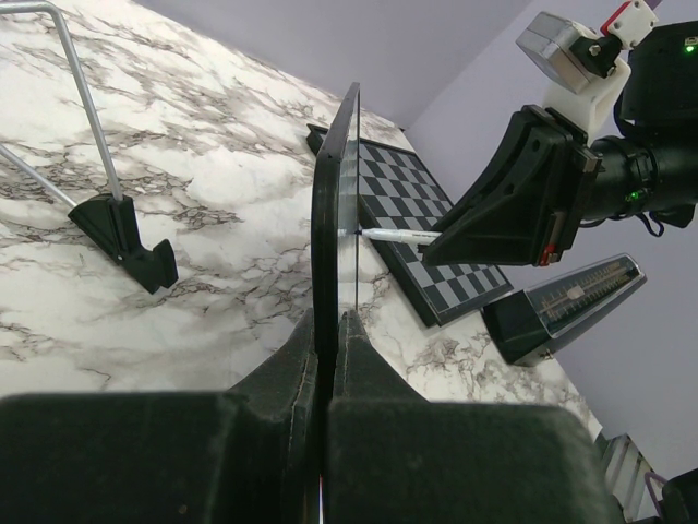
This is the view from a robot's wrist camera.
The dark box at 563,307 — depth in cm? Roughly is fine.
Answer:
The z-distance from the camera to the dark box at 563,307 is 57 cm.
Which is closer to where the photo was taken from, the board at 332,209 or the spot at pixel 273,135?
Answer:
Comparing how far the board at 332,209 and the spot at pixel 273,135 are from the camera, the nearer is the board at 332,209.
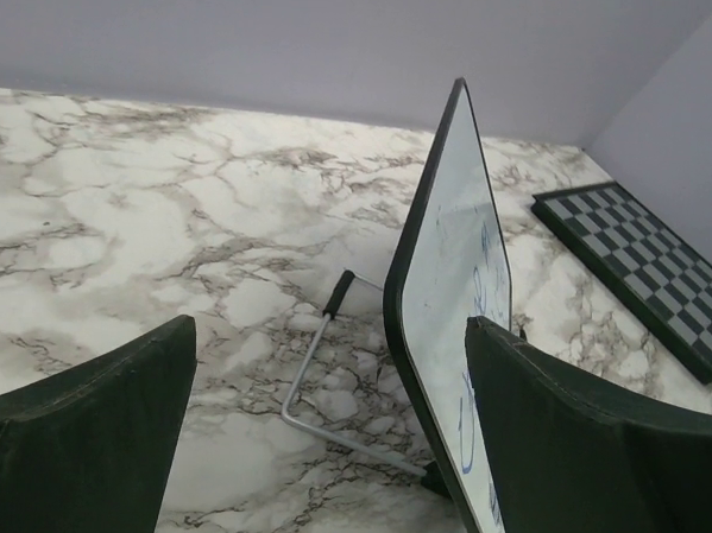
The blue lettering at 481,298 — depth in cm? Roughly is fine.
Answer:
The z-distance from the camera to the blue lettering at 481,298 is 31 cm.
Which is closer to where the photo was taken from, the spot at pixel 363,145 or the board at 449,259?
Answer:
Comparing how far the spot at pixel 363,145 and the board at 449,259 are from the camera, the nearer is the board at 449,259.
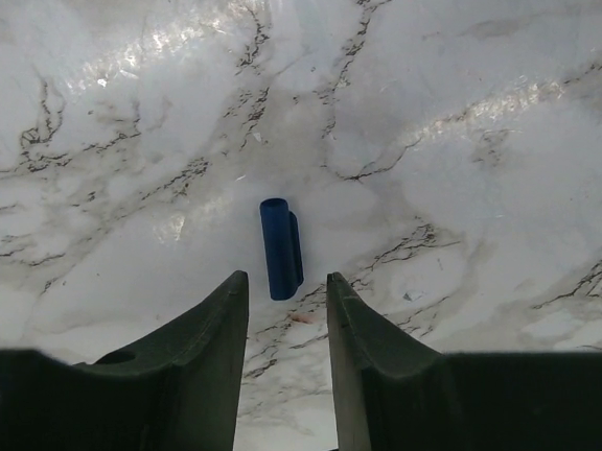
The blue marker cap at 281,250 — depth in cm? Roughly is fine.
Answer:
The z-distance from the camera to the blue marker cap at 281,250 is 16 cm.
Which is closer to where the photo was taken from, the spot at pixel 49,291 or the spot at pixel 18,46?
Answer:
Comparing how far the spot at pixel 49,291 and the spot at pixel 18,46 are from the camera, the nearer is the spot at pixel 18,46.
